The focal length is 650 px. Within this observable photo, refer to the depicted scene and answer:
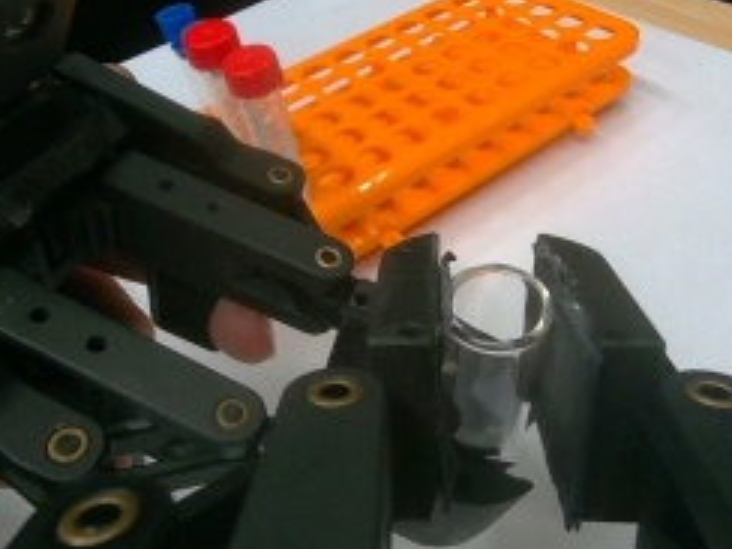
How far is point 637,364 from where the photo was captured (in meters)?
0.071

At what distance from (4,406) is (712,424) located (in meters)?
0.091

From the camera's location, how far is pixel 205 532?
2.57 inches

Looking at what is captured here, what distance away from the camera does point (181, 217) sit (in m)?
0.125

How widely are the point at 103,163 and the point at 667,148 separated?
310mm

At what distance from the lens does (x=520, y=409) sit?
0.090 meters

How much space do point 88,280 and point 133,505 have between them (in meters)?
0.112

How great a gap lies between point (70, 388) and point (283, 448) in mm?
56

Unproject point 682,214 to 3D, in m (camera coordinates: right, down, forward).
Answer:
(0.158, -0.030, 0.311)

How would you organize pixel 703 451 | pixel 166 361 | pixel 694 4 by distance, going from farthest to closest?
pixel 694 4, pixel 166 361, pixel 703 451

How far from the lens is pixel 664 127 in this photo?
358mm

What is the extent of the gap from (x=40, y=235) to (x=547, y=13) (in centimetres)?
34.1

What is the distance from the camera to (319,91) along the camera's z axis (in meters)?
0.357

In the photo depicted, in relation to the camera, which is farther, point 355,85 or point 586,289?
point 355,85

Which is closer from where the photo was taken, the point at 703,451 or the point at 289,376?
the point at 703,451

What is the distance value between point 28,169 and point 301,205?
4.9 centimetres

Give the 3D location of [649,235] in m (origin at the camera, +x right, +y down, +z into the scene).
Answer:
(0.138, -0.019, 0.306)

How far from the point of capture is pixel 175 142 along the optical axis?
0.448ft

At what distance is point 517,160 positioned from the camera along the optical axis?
0.361m

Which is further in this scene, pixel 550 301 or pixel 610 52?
pixel 610 52

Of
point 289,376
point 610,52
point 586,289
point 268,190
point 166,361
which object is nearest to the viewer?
point 586,289

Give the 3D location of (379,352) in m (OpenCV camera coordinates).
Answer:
(0.002, 0.009, 0.077)

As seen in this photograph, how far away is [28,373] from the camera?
10.7cm
